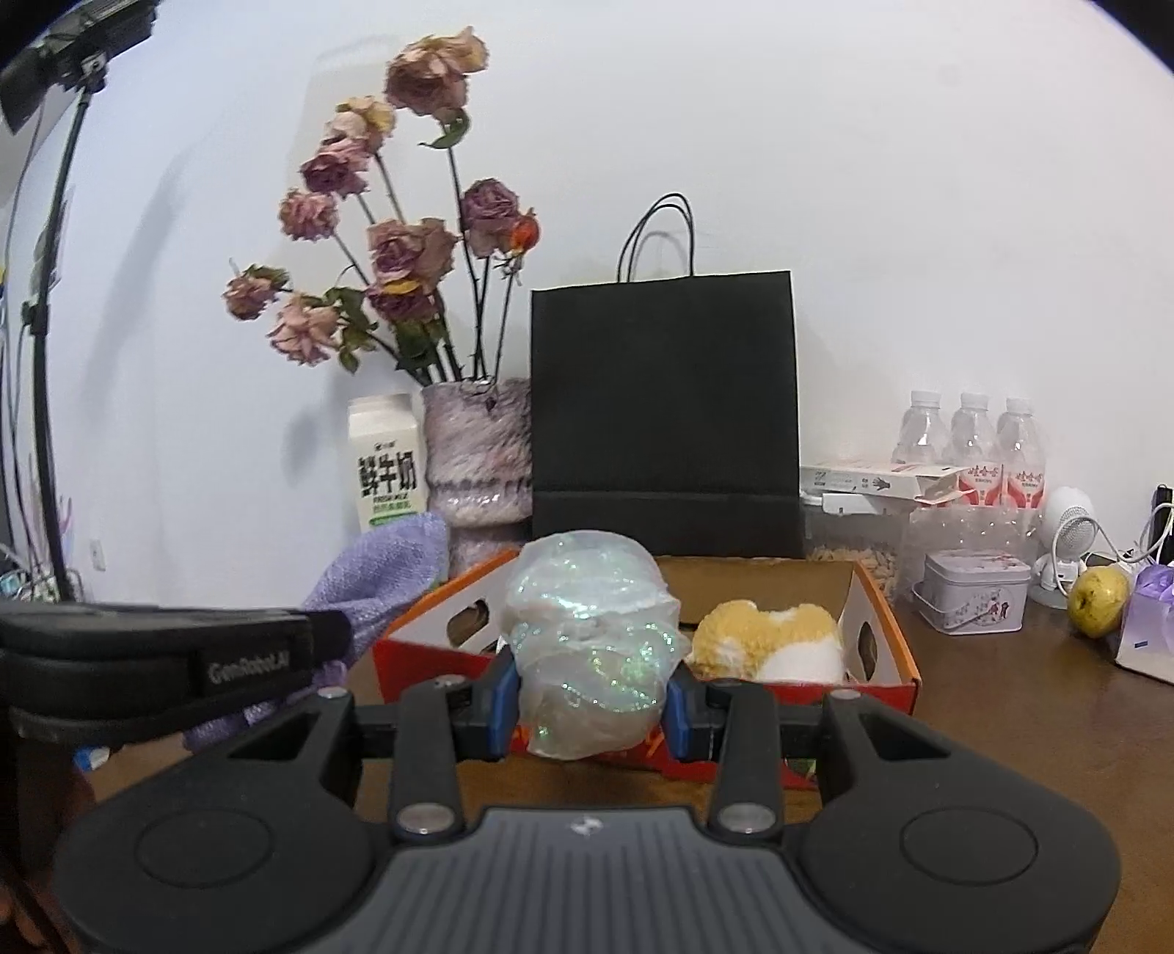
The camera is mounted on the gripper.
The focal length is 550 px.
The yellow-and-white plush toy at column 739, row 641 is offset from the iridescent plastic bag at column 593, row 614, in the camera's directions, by 10cm right, 5cm down and 22cm forward.
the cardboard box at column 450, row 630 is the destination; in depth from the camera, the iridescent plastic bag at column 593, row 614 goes farther
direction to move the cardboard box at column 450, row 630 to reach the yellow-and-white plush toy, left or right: right
